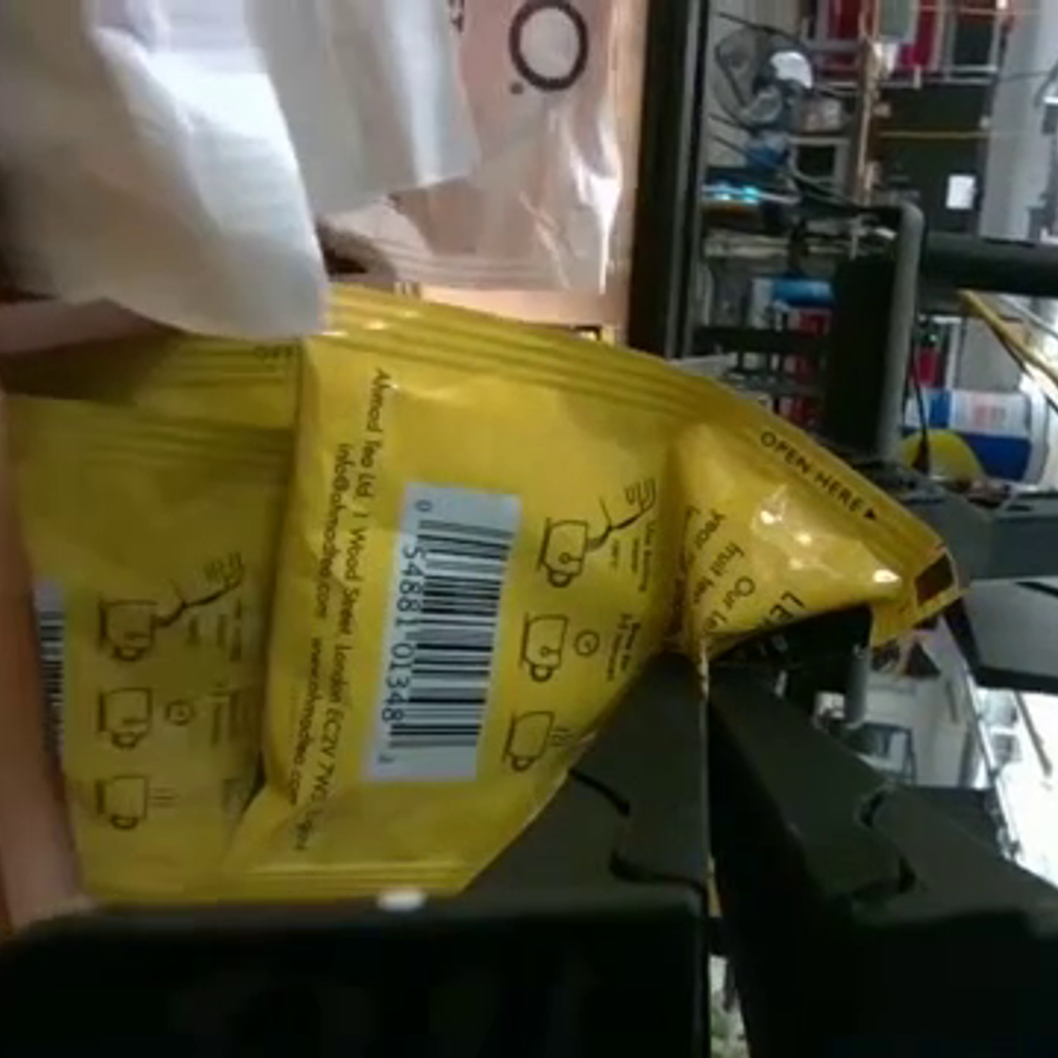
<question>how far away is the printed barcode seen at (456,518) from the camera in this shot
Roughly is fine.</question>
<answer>It's roughly 9 cm from the lens.</answer>
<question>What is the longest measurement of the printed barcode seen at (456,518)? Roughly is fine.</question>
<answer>close to 3 cm</answer>
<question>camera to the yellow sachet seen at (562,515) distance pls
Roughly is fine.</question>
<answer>Somewhere near 9 cm.</answer>
